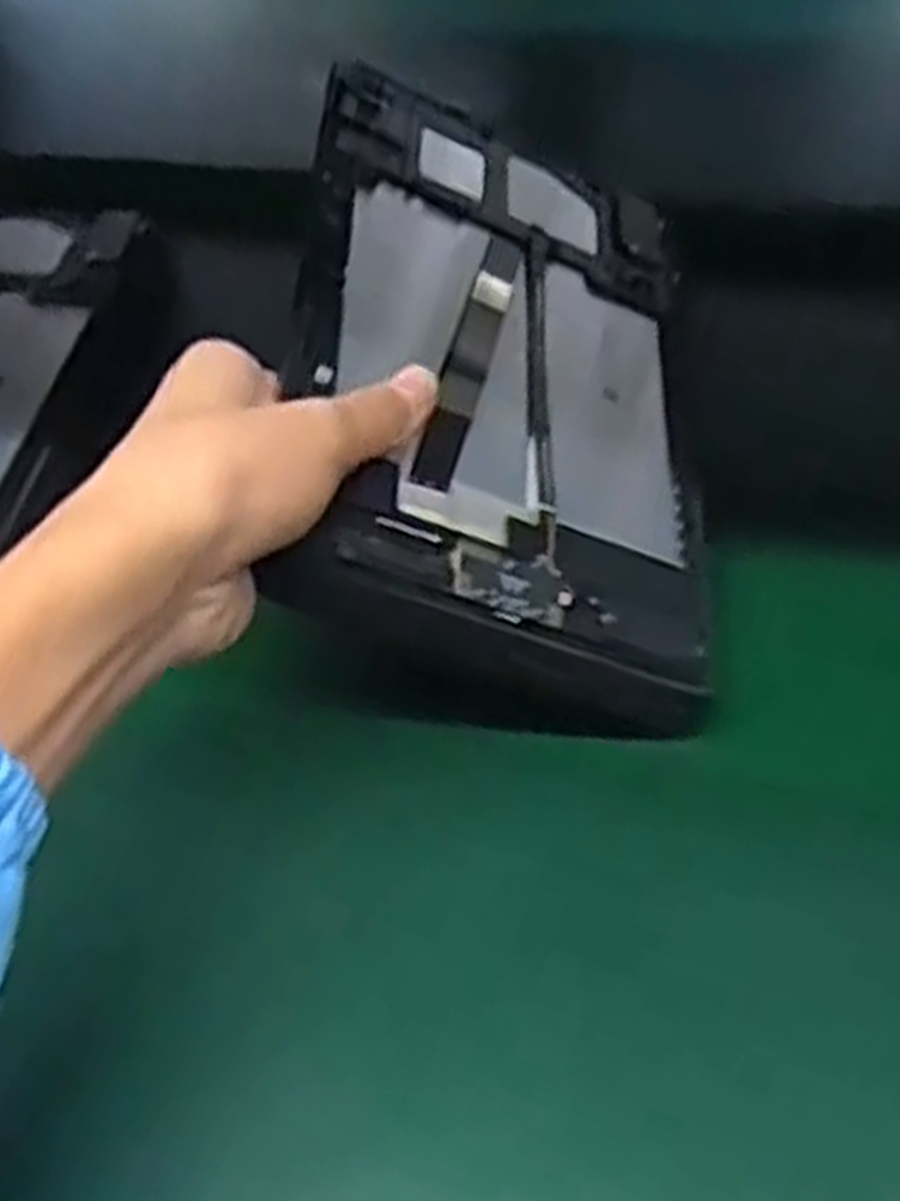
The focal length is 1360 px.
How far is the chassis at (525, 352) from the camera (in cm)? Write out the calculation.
Edges: (335, 66), (690, 732)
True size ≈ 27.4 cm
Size in the image = √((690 − 335)² + (732 − 66)²) = 755 px
Distance = focal length × true size / size in the image = 1360 × 27.4 / 755 = 49.4 cm
